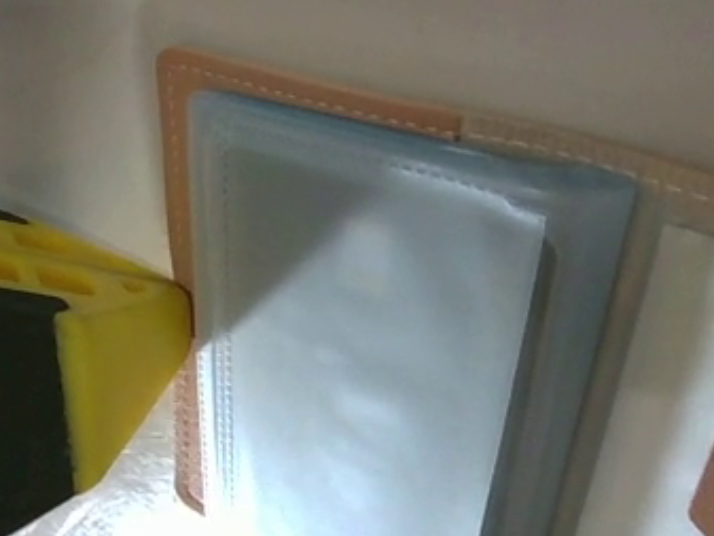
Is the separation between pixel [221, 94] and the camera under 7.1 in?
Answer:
Yes
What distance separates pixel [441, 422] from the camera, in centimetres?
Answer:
The depth is 12.4 cm.
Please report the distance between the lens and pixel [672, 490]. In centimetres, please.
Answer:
It's roughly 11.7 cm from the lens.
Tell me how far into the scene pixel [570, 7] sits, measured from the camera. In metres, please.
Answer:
That's 0.106 m.
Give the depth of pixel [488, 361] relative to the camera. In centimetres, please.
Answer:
Roughly 11.5 cm from the viewpoint.
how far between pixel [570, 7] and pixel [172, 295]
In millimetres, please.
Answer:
Roughly 87 mm.
